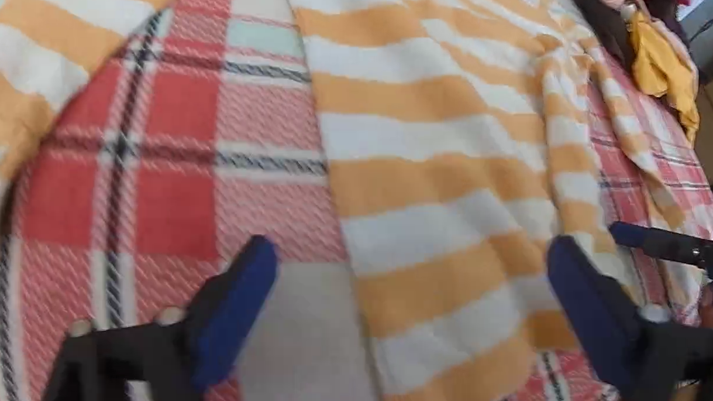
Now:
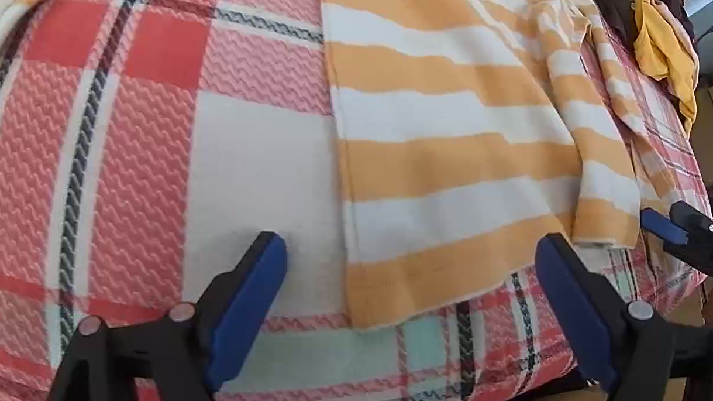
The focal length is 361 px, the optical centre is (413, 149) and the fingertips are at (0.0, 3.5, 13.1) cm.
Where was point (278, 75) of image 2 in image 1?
[300, 226]
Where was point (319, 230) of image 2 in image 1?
[359, 380]
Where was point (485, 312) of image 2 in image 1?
out of view
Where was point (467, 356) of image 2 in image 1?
out of view
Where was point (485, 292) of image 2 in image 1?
[518, 387]
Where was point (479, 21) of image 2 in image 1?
[484, 108]
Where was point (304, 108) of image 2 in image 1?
[332, 257]
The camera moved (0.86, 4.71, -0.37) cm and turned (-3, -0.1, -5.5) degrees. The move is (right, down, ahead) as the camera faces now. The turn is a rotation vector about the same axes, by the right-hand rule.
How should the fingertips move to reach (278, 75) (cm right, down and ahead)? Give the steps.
In image 1: (300, 226)
Lens distortion: small
Corrected for the turn = (300, 226) rotated by (3, 0.1, 5.5) degrees = (296, 195)
Disparity in y = 195 - 75 = 120 px
Pixels from centre = 195 - 149 = 46 px
Depth = (focal length × move down - pixels from centre × move ahead) / disparity = (361 × 4.71 - 46 × (-0.37)) / 120 = (1700.31 - (-17.02)) / 120 = 1717.33 / 120 = 14.3 cm
Right of the camera ≈ -5.7 cm
Down from the camera ≈ -3.1 cm
Offset = (right, down, depth) - fingertips = (-5.7, -3.1, 14.3) - (0.0, 3.5, 13.1) = (-5.7, -6.6, 1.2) cm
If I closed now, would that point be between the fingertips? no
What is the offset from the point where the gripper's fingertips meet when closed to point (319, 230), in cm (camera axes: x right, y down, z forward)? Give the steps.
In image 1: (359, 380)
Lens distortion: too large to triangulate
Estimated depth ≈ 11.9 cm
Right of the camera ≈ -3.2 cm
Down from the camera ≈ 2.8 cm
Offset = (right, down, depth) - fingertips = (-3.2, 2.8, 11.9) - (0.0, 3.5, 13.1) = (-3.2, -0.7, -1.2) cm
If I closed now, would that point be between the fingertips? maybe
